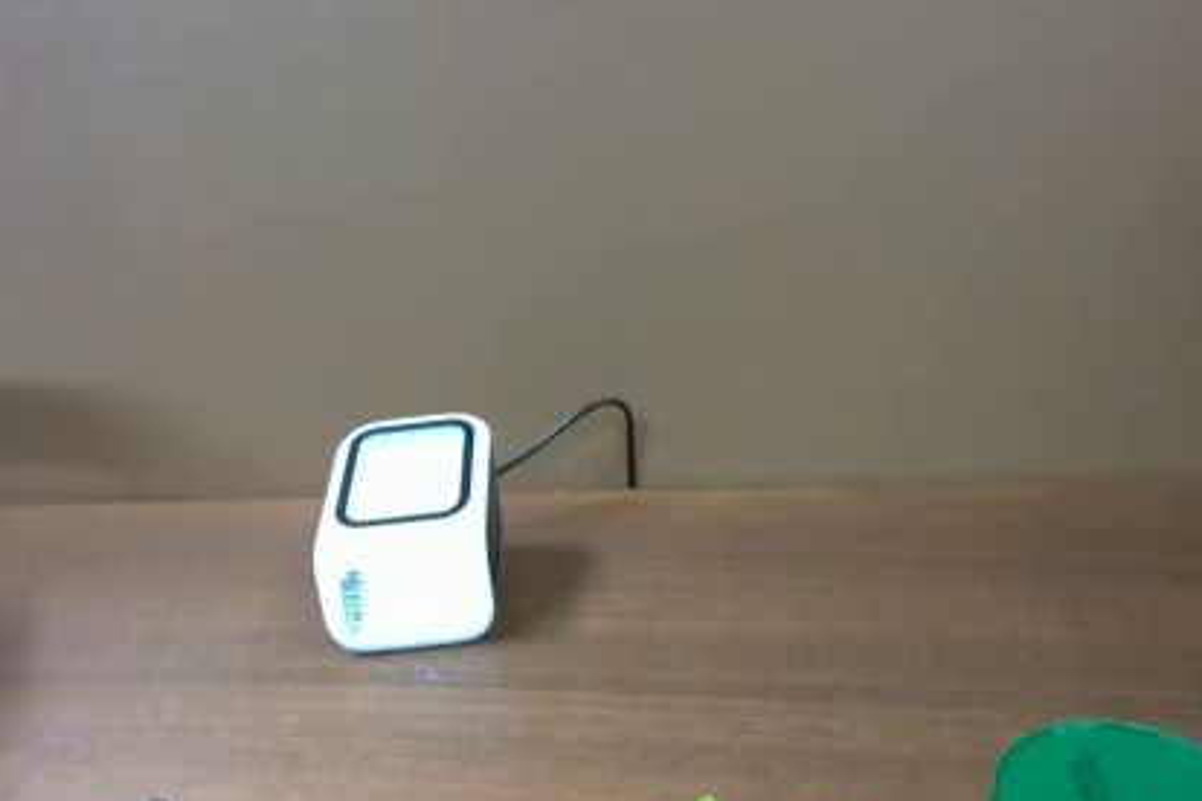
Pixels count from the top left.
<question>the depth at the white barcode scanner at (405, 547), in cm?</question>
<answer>47.0</answer>
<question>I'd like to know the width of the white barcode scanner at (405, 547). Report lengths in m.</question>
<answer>0.093</answer>
